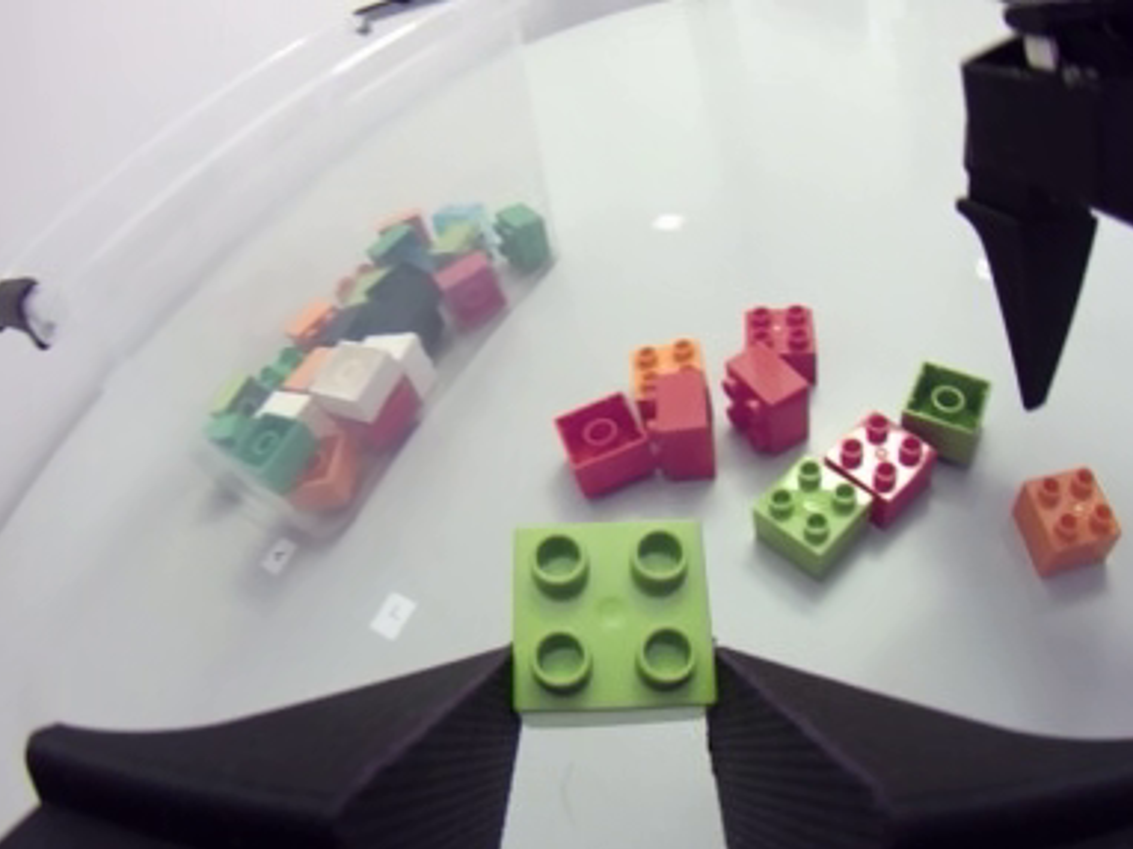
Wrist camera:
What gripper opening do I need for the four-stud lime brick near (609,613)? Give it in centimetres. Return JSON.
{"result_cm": 3.0}

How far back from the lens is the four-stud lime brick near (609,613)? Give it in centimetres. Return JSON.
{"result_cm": 10.1}

